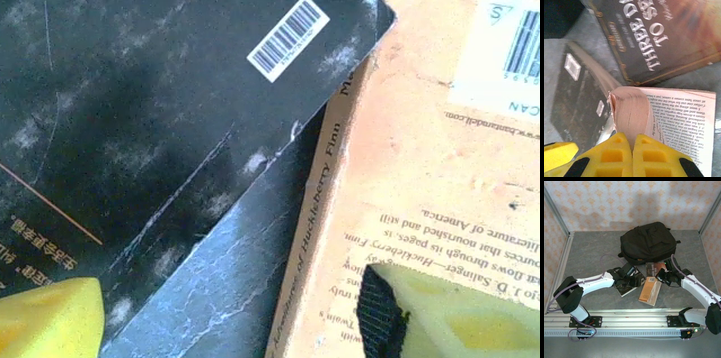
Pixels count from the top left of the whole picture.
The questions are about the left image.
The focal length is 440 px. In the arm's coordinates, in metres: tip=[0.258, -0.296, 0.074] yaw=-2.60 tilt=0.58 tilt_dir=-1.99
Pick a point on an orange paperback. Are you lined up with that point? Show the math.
Orange paperback: at (444, 169)
Spot straight below the gripper: (171, 232)
Gap right in the image ~ 0.079 m
Gap up in the image ~ 0.014 m
Image right, in the arm's axes = (cos(yaw), sin(yaw)) = (cos(-2.60), sin(-2.60)) = (-0.857, -0.516)
Image up, in the arm's axes = (-sin(yaw), cos(yaw)) = (0.516, -0.857)
Move = gap right * image right + gap up * image up = 0.079 * (-0.857, -0.516) + 0.014 * (0.516, -0.857) = (-0.060, -0.053) m
Target = tip + move = (0.258, -0.296) + (-0.060, -0.053) = (0.198, -0.349) m
Distance to move = sqrt((-0.060)**2 + (-0.053)**2) = 0.080 m
Lined up (within 0.02 m)? 0.080 >= 0.02, so no
